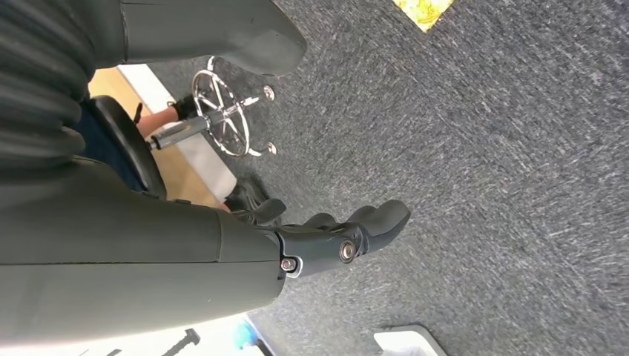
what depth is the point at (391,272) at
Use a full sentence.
The distance from the camera to the point at (391,272) is 127.6 centimetres.
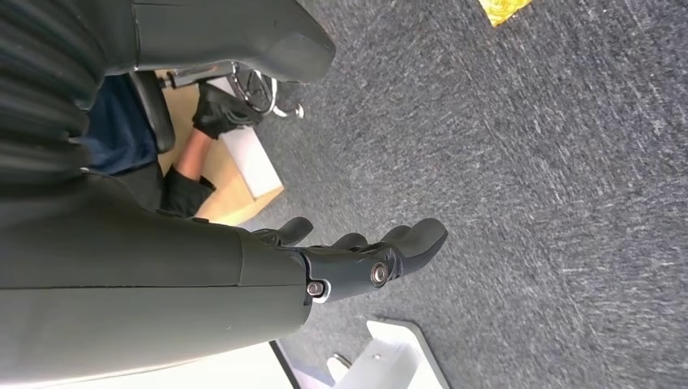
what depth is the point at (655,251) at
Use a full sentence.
The distance from the camera to the point at (655,251) is 64.9 centimetres.
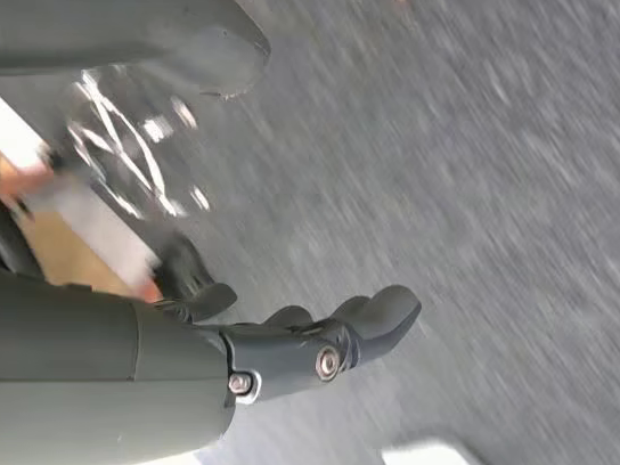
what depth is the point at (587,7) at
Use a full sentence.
The distance from the camera to the point at (587,7) is 66.5 centimetres.
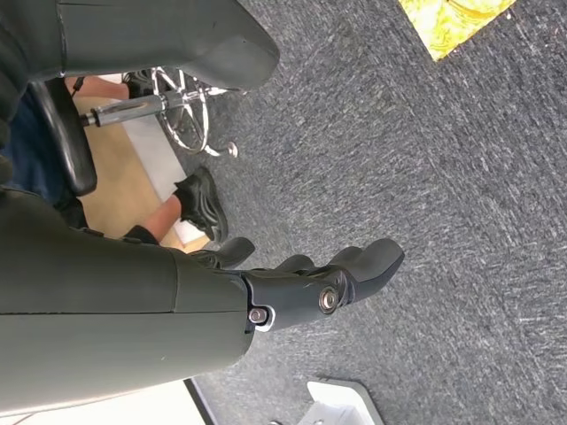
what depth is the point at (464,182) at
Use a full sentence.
The distance from the camera to the point at (464,182) is 78.3 centimetres.
